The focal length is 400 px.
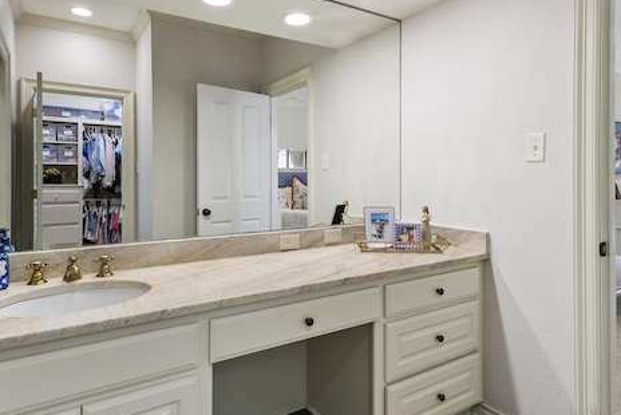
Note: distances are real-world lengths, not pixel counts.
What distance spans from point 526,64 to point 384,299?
3.73ft

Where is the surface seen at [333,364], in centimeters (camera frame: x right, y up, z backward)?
(10, -70, -181)

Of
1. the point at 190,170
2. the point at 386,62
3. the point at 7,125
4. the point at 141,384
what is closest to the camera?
the point at 141,384

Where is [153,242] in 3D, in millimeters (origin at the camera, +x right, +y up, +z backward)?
(-646, -145, -1639)

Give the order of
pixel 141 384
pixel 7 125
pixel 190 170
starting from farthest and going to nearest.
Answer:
pixel 190 170 > pixel 7 125 > pixel 141 384

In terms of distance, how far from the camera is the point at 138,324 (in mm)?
1067

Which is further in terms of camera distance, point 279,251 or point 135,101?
point 279,251

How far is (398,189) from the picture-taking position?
232 cm

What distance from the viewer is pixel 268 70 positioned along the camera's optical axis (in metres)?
1.96

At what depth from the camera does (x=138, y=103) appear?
1620 millimetres

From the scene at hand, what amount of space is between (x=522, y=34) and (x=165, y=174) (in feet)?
5.35

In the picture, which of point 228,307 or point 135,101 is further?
point 135,101

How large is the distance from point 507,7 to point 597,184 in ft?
2.78

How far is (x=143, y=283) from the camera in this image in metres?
1.37

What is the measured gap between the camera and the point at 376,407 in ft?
5.13

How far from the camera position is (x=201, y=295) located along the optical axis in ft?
4.02

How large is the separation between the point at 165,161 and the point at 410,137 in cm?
131

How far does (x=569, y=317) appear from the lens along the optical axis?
156 centimetres

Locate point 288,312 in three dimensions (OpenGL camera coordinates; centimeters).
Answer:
(-7, -35, -134)

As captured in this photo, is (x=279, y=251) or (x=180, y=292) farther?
(x=279, y=251)

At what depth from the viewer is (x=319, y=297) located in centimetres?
141

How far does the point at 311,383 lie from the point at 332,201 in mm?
950

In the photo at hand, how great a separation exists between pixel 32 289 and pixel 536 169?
1906 millimetres
